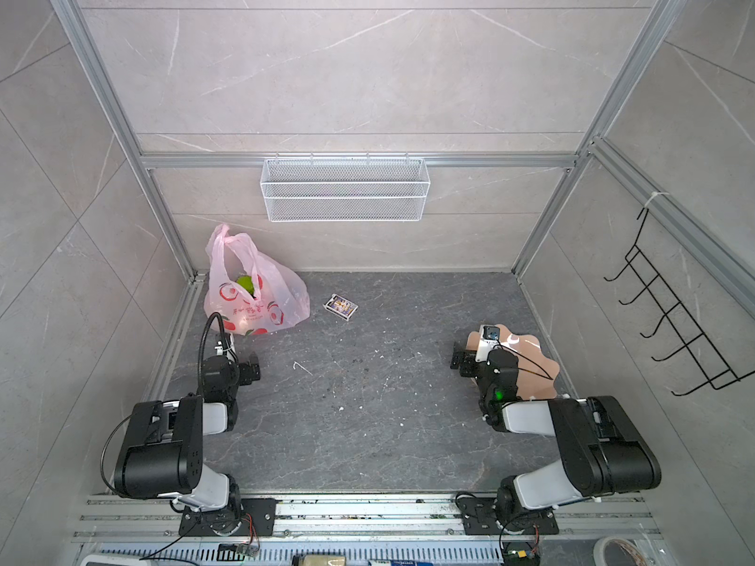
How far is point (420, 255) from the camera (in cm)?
121.0
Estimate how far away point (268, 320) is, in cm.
102.1
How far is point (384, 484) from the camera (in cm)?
79.6
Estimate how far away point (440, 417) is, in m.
0.899
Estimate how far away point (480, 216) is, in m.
1.101
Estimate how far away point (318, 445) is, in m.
0.852
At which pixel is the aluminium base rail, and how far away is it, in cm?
(267, 523), 73.9 cm
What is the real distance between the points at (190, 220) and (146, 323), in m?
0.352
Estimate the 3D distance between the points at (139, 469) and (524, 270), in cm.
126.7
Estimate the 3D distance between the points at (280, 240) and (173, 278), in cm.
39.5
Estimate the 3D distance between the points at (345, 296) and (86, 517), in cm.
85.5
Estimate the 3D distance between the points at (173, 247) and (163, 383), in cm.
45.0
